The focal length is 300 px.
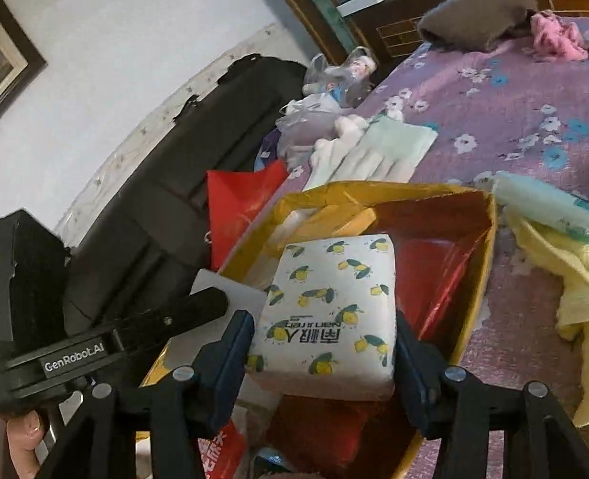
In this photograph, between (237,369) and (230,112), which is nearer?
(237,369)

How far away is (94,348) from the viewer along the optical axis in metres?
0.096

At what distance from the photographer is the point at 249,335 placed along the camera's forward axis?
10.9 centimetres

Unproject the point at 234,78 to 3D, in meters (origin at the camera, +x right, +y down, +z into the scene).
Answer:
(-0.280, -0.720, 1.171)

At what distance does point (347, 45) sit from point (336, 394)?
1.673 m

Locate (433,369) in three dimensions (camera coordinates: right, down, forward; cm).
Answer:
(4.1, 3.9, 7.5)

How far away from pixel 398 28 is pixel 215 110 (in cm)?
84.4

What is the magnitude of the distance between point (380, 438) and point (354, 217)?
0.453 feet

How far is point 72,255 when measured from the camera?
37.30 inches

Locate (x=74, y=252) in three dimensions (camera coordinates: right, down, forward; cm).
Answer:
(-90.3, 5.3, 95.7)

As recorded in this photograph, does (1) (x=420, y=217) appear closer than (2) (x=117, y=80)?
Yes

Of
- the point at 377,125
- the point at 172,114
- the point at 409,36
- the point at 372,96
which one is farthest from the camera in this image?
the point at 172,114

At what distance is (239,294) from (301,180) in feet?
0.571

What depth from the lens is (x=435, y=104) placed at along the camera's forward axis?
0.293 metres

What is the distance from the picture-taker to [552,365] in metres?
0.093

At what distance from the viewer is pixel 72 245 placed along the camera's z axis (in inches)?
39.29

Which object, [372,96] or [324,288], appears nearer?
[324,288]

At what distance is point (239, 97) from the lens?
1135mm

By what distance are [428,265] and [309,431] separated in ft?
0.319

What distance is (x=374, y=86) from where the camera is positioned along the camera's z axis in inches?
40.24

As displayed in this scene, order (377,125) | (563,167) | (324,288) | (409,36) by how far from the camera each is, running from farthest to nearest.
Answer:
(409,36)
(377,125)
(563,167)
(324,288)

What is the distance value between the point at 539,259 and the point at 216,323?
0.189 m

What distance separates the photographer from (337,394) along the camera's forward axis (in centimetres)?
9.4
